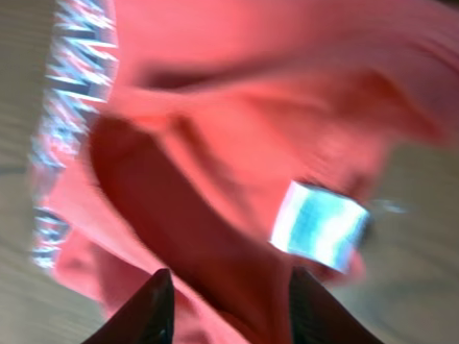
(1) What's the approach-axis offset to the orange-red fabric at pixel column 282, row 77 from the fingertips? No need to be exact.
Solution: 5 inches
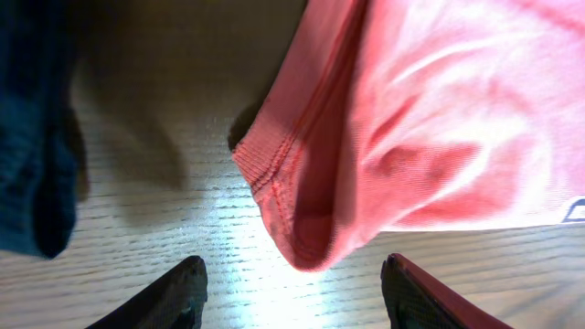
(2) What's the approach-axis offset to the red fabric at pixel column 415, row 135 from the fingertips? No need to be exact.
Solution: 2 inches
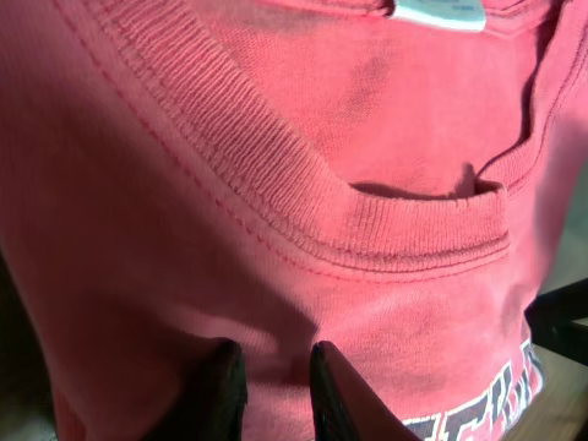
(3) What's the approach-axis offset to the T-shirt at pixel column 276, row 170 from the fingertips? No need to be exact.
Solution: 1 inch
